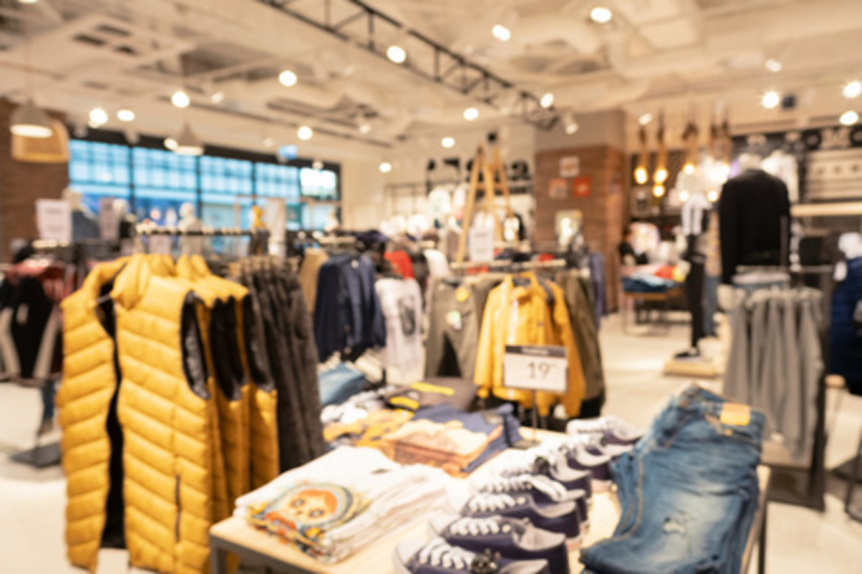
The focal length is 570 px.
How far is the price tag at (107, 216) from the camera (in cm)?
370.0
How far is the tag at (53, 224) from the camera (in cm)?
370.0
